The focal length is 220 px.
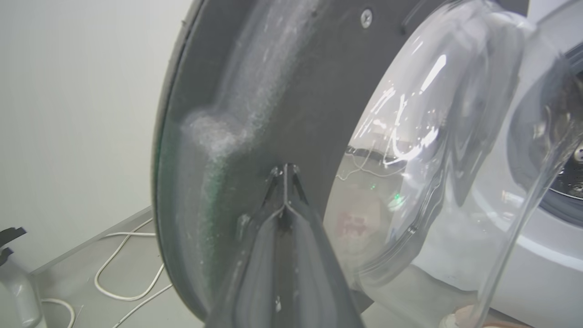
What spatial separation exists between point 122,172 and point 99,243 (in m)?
0.29

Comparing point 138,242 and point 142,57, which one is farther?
point 138,242

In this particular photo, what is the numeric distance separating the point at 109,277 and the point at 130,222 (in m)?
0.22

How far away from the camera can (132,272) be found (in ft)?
2.19

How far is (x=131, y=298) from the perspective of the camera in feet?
1.95

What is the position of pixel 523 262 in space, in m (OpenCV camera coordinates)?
(0.472, 0.208, 0.422)

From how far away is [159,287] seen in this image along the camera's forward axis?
2.049 feet

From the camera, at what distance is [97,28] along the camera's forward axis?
1.758 feet

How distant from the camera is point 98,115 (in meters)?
0.62

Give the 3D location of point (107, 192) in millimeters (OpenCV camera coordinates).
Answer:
(-599, 112, 719)

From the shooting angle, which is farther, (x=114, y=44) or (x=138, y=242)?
(x=138, y=242)

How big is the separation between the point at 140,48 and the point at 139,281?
66.6 centimetres

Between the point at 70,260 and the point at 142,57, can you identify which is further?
the point at 70,260

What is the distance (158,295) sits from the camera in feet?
1.98

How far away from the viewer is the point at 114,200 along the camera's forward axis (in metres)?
0.75

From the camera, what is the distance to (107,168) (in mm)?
686

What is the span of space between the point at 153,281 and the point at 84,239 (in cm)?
31.8

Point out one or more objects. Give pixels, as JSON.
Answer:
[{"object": "white cable", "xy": [116, 251]}]
